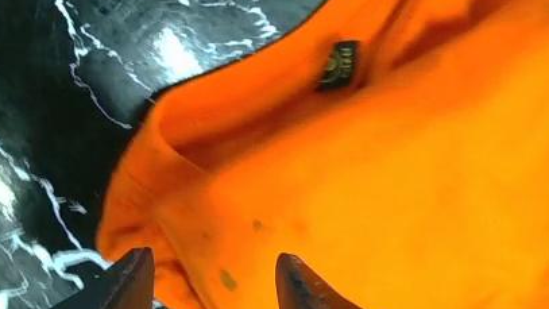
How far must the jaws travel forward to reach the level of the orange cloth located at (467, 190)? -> 51 mm
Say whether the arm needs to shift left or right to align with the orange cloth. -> Right
